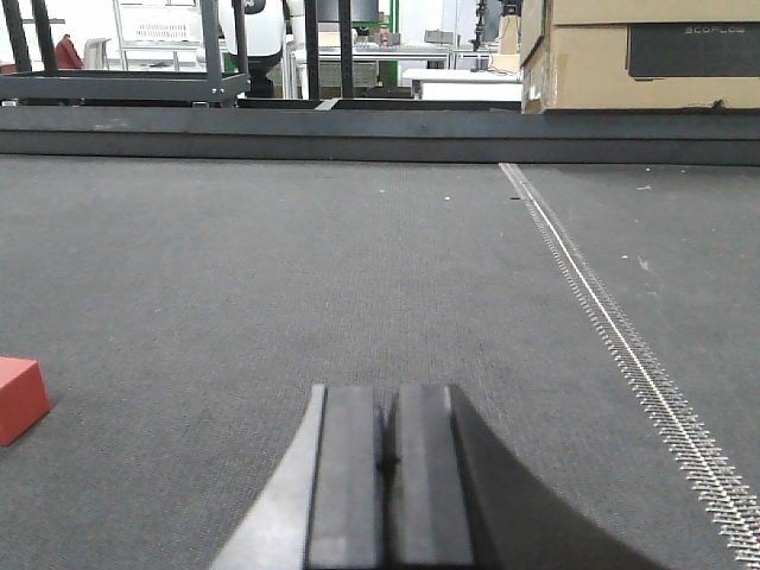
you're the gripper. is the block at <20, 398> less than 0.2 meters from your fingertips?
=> no
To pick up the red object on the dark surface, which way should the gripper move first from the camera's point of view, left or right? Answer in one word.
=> Left
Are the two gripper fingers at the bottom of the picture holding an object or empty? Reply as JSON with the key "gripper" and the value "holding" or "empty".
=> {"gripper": "empty"}
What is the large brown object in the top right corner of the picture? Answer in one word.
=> Box
